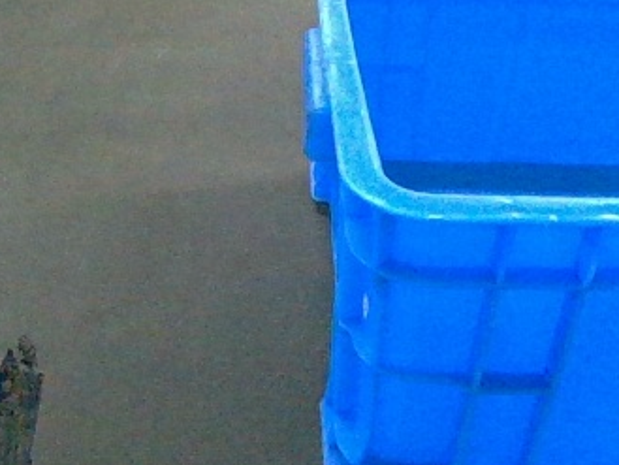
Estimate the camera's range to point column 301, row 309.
The depth at point column 301, row 309 is 45.3 cm.

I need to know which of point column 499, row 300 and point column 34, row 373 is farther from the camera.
Depth comparison of point column 499, row 300 and point column 34, row 373: the farther is point column 499, row 300.

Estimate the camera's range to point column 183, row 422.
The depth at point column 183, row 422 is 37.9 cm.

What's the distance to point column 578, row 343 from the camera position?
Relative to the camera, point column 578, row 343 sits at a depth of 27.3 cm.

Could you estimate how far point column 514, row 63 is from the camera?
Relative to the camera, point column 514, row 63 sits at a depth of 53.9 cm.

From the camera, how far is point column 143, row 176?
The camera sees point column 143, row 176 at a depth of 58.3 cm.

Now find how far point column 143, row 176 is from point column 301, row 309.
The direct distance between point column 301, row 309 and point column 143, row 176 works out to 20.0 cm.

